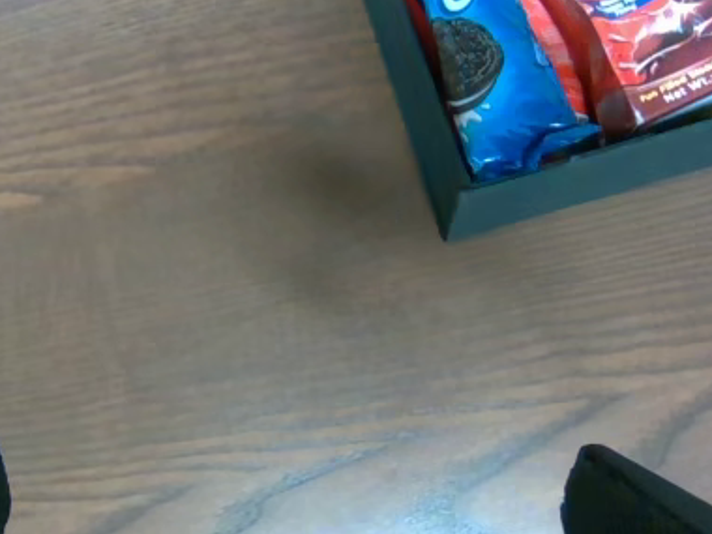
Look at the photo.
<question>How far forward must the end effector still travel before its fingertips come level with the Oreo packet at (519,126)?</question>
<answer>0.17 metres ahead.</answer>
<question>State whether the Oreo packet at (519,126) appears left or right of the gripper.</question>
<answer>Right, that's it.</answer>
